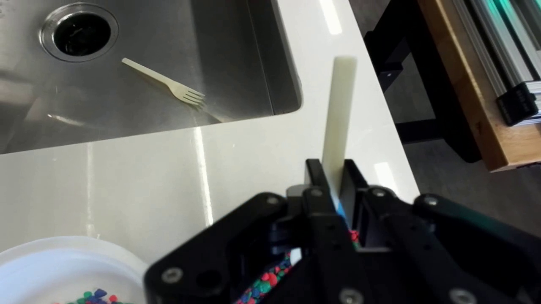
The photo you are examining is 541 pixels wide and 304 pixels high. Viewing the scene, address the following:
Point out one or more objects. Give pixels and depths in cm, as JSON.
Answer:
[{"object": "fork", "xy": [158, 77], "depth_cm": 48.2}, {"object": "countertop", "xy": [139, 182], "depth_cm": 26.6}]

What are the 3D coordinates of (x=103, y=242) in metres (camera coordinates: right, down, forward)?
(-0.107, 0.057, 0.197)

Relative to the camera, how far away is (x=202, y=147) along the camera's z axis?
282 mm

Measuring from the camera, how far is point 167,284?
80 millimetres

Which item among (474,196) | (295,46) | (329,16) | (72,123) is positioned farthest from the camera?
(474,196)

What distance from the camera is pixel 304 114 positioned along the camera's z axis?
30.5 centimetres

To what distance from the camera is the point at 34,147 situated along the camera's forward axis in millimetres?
436

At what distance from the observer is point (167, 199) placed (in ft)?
0.863

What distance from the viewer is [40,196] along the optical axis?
0.253 meters

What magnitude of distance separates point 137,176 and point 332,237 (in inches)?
8.66

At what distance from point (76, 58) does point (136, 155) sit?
0.327 m

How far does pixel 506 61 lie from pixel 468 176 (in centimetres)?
110.6

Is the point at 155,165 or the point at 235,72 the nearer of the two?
the point at 155,165

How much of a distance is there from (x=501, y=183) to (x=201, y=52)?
4.485 feet

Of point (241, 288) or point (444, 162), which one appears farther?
point (444, 162)

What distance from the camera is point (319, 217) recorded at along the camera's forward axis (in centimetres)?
10.3

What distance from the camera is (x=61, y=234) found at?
0.246 meters

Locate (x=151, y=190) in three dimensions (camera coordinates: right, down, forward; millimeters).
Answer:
(-103, 32, 264)
